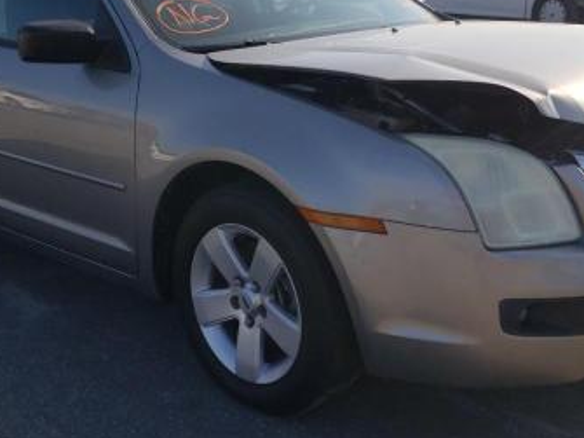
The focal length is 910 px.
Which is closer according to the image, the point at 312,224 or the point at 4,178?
the point at 312,224

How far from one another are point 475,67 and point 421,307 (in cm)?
78

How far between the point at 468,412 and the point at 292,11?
1795mm

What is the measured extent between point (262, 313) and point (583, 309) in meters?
1.03

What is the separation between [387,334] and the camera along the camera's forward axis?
107 inches

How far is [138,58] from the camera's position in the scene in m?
3.36

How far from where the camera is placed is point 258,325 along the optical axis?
10.1ft

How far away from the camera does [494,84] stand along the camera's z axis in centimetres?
261

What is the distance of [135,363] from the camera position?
11.8 ft

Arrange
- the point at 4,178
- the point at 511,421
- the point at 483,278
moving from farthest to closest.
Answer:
the point at 4,178, the point at 511,421, the point at 483,278

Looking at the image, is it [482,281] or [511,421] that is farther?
[511,421]

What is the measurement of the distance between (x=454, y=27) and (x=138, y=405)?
1.99 meters

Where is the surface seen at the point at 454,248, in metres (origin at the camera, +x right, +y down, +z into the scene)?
(0.45, 0.08, 2.57)

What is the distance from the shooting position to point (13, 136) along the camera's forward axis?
3878 millimetres

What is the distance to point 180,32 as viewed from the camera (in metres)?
3.43

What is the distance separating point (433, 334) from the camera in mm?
2668

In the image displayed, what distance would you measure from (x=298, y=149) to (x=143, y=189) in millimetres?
770

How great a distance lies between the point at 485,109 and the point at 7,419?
1.91 metres

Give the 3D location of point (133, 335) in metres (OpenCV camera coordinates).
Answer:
(-0.66, 0.48, 3.85)

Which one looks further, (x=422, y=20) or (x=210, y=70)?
(x=422, y=20)

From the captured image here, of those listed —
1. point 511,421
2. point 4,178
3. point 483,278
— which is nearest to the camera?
point 483,278

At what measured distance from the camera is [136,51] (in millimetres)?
3367

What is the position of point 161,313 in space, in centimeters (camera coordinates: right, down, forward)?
(-58, 41, 408)
